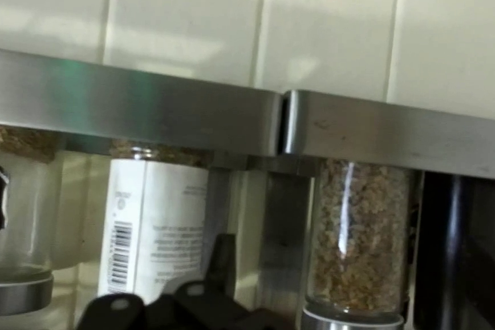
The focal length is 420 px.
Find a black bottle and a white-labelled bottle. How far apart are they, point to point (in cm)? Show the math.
Black bottle: pixel (444, 254), depth ~ 20.7 cm
White-labelled bottle: pixel (150, 219), depth ~ 16.0 cm
Difference across the image ~ 13.4 cm
Depth difference = 20.7 - 16.0 = 4.7 cm
Straight-line distance = sqrt(difference across the image**2 + depth difference**2) = sqrt(13.4**2 + 4.7**2) = 14.2 cm
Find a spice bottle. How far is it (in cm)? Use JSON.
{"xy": [356, 237], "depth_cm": 16.9}
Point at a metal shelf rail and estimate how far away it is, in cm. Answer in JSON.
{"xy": [447, 141], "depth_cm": 17.0}
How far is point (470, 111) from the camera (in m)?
0.27
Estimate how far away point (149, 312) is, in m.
0.11
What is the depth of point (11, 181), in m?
0.17
